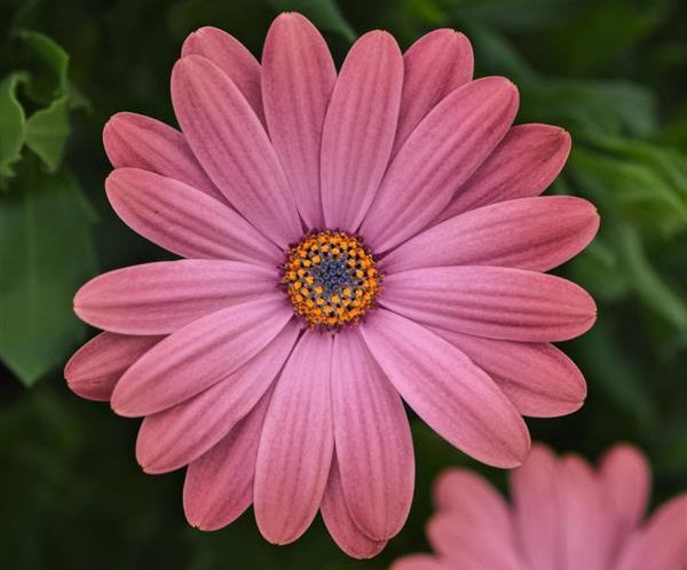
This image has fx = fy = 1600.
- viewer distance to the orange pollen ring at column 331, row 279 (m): 0.204
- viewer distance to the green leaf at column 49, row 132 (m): 0.210
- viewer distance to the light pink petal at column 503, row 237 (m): 0.188
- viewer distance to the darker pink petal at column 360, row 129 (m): 0.188
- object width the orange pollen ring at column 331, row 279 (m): 0.012
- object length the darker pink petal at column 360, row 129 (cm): 2.4
